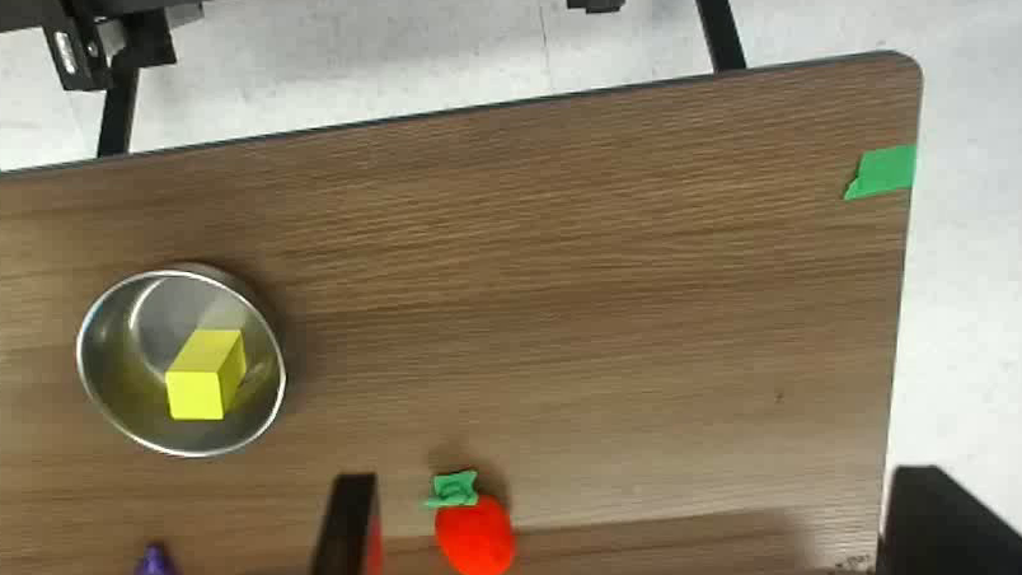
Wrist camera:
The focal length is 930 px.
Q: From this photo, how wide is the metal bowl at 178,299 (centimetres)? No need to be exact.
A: Approx. 12 centimetres.
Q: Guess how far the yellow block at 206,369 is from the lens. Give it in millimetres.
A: Approx. 536 millimetres.
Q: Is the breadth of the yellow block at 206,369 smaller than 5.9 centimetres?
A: Yes.
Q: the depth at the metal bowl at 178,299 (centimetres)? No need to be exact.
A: Approx. 57 centimetres.
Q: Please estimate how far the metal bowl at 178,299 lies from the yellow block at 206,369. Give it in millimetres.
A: Approx. 59 millimetres.
